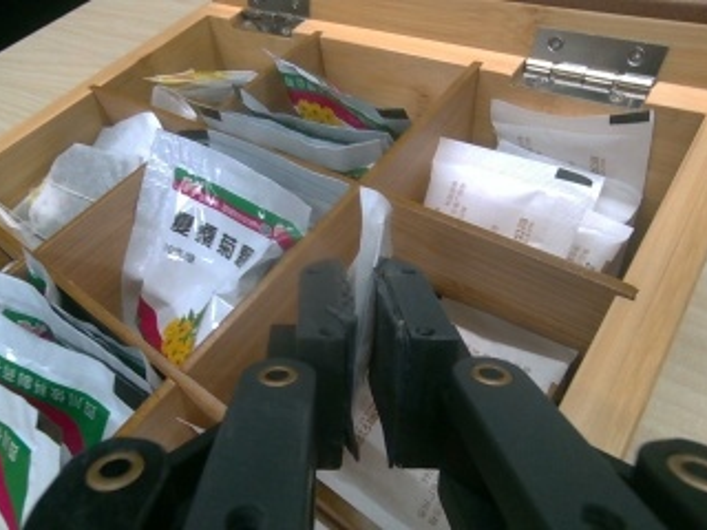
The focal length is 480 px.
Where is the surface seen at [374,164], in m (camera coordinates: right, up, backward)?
(0.006, 0.029, -0.140)

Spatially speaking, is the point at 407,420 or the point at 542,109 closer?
the point at 407,420

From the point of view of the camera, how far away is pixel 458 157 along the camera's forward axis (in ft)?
0.526

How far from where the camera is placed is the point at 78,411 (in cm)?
10.4

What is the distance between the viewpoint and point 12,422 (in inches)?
4.01

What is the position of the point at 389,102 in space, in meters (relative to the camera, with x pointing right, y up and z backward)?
(0.014, 0.066, -0.197)

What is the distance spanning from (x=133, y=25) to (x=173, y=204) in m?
0.356

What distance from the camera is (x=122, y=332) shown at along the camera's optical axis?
0.112 m

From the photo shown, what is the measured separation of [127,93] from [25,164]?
0.053 m

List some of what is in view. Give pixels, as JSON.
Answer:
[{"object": "white sachet", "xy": [367, 237]}]

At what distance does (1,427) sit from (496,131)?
174 millimetres

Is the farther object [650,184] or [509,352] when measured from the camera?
[650,184]

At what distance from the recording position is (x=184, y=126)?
0.550 ft

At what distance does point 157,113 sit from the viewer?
17.4cm

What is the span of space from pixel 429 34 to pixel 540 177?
74 millimetres

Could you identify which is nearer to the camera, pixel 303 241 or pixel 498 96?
pixel 303 241

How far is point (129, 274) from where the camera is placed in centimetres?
15.9

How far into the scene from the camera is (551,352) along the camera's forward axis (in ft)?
0.424
